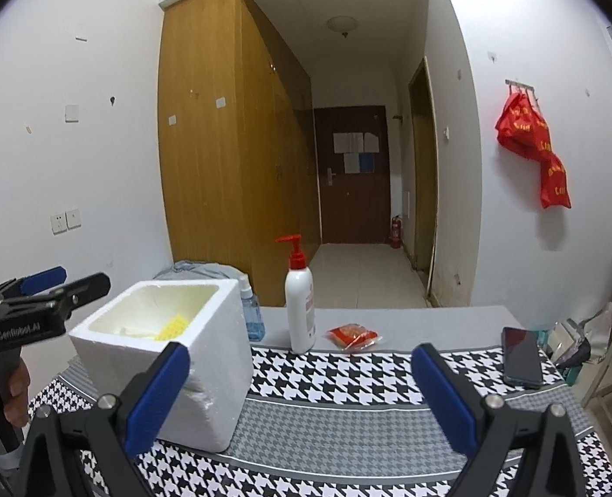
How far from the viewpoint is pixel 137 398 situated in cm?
6.4

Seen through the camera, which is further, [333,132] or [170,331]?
[333,132]

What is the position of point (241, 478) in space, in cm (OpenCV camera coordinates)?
(-7.0, 24.9, 20.3)

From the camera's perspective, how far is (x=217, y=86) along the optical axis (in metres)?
1.304

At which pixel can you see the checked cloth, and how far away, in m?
(342, 376), 0.372 m

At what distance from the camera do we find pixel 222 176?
4.762 ft

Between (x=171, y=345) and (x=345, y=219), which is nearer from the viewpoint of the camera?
(x=171, y=345)

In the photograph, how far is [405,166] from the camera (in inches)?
124.57

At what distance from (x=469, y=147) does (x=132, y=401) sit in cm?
156.8

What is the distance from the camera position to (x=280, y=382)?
1.204 ft

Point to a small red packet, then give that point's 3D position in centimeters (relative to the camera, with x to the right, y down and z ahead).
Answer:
[353,334], at (8.3, 14.8, 44.0)

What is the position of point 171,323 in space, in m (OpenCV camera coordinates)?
(-0.183, 0.099, 0.320)

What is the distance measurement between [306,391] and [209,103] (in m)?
1.567

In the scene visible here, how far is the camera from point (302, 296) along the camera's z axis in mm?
412

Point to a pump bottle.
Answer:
(300, 304)

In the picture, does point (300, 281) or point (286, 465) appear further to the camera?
point (300, 281)

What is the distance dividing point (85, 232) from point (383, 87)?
3.889 meters

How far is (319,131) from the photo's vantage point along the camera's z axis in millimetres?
3651

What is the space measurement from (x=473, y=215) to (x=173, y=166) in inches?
69.83

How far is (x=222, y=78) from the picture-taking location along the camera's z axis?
4.215 feet

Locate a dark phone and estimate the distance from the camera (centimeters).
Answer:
(521,356), 31.5 centimeters
